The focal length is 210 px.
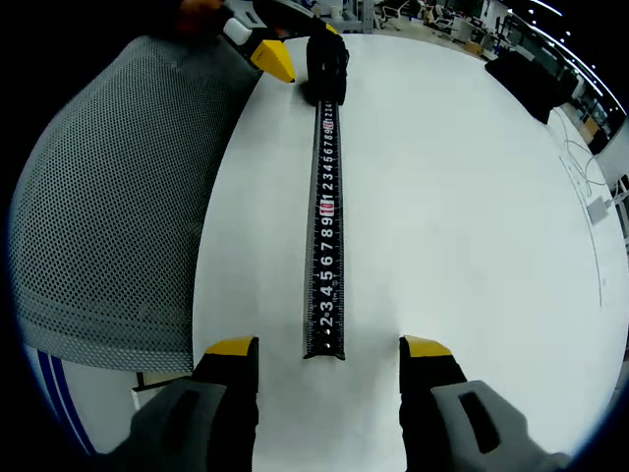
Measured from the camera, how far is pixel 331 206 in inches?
6.11

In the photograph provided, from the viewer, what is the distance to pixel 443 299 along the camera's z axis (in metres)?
0.133

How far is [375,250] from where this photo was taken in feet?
0.497

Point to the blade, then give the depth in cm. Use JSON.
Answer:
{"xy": [324, 247], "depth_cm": 14.3}

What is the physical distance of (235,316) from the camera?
5.67 inches

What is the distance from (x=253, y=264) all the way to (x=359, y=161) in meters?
0.128

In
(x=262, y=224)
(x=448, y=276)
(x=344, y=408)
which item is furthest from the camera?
(x=262, y=224)

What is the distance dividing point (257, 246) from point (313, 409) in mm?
134

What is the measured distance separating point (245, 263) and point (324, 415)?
13.4 centimetres

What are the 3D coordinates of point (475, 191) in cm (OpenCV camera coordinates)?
(14.9, -4.9, 16.0)

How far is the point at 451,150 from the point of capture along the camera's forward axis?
7.03 inches

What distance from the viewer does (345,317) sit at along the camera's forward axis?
138 millimetres

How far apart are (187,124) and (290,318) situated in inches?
9.14

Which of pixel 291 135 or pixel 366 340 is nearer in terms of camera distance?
pixel 366 340

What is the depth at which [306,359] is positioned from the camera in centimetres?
12.9

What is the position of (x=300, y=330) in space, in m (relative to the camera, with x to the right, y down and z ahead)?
(-0.016, 0.063, 0.137)

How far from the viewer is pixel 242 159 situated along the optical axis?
0.196 metres

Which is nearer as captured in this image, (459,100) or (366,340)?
(366,340)
